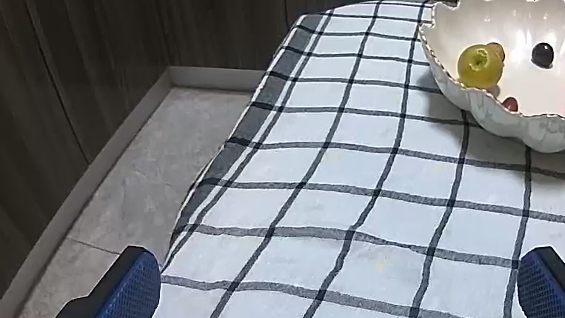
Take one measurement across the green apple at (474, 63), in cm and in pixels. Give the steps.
Real size: about 4.8 cm
Edge pixels: (457, 60), (503, 68)
Size in pixels = sqrt((503 - 457)^2 + (68 - 60)^2) = 47 px
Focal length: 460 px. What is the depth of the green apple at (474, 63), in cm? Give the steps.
Distance from the camera = focal length * real size / size in pixels = 460 * 4.8 / 47 = 47.0 cm
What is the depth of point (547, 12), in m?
0.530
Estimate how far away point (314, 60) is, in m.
0.527
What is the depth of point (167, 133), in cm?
120.5
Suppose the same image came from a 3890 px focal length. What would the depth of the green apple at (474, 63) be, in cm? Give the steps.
Distance from the camera = focal length * real size / size in pixels = 3890 * 4.8 / 47 = 397.3 cm
